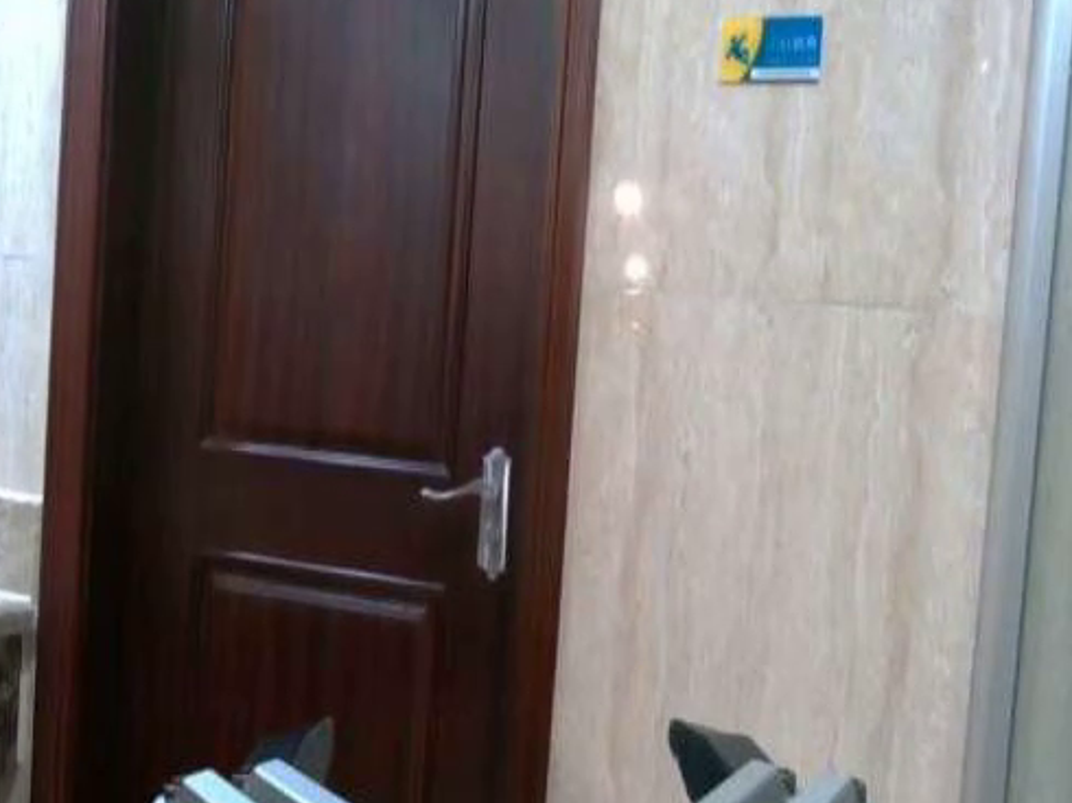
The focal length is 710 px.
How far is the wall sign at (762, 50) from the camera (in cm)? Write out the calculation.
Physical size ≈ 12.3 cm
Opposite edges: (720, 50), (821, 50)
Size in pixels = 821 − 720 = 101 px
Depth = focal length × physical size / size in pixels = 710 × 12.3 / 101 = 86.5 cm
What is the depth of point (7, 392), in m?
1.133
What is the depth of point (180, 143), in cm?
118.4
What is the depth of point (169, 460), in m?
1.184
